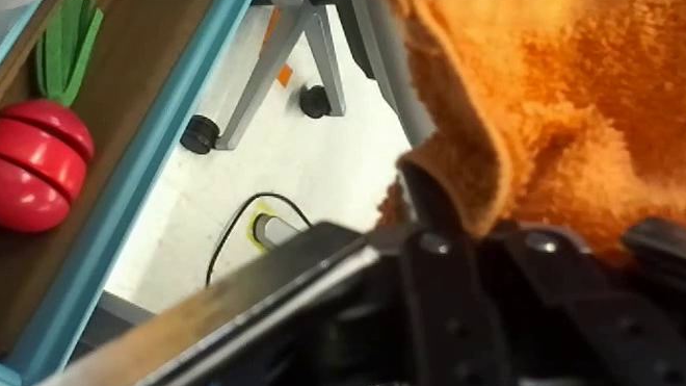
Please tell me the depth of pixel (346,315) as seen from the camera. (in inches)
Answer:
About 4.6 inches
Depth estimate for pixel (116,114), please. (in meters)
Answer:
About 0.368 meters
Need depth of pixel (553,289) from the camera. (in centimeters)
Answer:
About 11.4 centimeters
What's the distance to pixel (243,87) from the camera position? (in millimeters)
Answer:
About 1284 millimeters
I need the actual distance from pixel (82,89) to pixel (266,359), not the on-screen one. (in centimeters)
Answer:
About 30.9 centimeters
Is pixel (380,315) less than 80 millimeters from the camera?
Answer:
No
